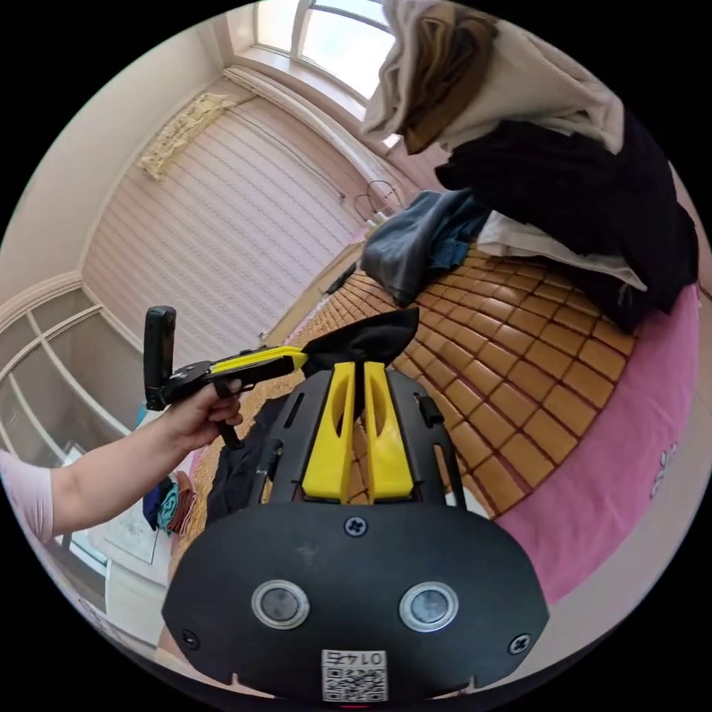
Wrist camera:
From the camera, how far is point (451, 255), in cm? Somewhere near 31.7 cm.
